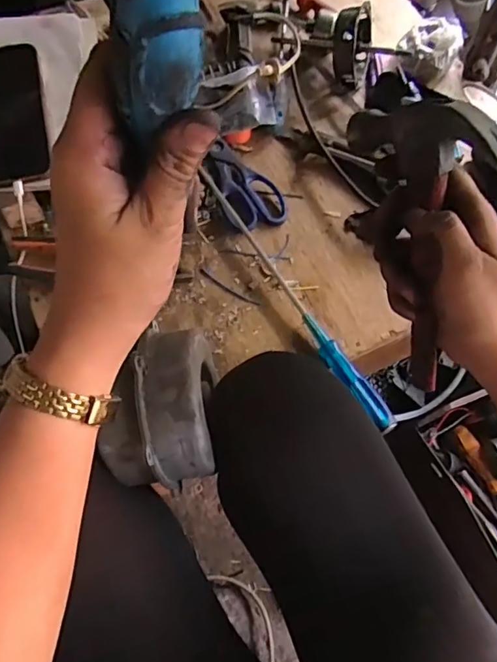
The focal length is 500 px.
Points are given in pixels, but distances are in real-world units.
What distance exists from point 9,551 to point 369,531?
0.954 feet

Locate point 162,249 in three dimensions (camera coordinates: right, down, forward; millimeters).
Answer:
(-37, -35, 223)

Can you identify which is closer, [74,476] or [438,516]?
[74,476]

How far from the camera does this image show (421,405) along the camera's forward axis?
776 millimetres

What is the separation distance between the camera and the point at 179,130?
0.664 feet

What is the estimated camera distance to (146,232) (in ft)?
0.71

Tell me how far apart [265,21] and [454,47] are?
0.26 metres

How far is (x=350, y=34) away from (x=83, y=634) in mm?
686

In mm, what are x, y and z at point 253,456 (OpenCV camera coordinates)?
(5, 109, 431)

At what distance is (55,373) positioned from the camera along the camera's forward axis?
22.5cm

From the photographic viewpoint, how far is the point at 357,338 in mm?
534

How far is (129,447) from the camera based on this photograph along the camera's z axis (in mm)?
370

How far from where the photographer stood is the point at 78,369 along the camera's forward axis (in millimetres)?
228

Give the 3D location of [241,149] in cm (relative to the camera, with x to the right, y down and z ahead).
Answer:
(-0.8, -22.4, 64.5)

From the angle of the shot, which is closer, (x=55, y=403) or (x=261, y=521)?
(x=55, y=403)

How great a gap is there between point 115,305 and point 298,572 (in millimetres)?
296

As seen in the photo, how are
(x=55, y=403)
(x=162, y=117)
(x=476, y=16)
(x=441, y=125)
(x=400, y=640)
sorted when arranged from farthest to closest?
(x=476, y=16) > (x=400, y=640) > (x=441, y=125) > (x=55, y=403) > (x=162, y=117)

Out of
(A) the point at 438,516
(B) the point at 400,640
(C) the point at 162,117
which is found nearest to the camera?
(C) the point at 162,117

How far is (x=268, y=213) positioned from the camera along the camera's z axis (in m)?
0.59

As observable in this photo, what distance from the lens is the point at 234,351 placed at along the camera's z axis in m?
0.52

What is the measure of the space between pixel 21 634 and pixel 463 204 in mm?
316

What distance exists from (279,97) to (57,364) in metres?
0.52

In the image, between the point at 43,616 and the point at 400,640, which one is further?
the point at 400,640
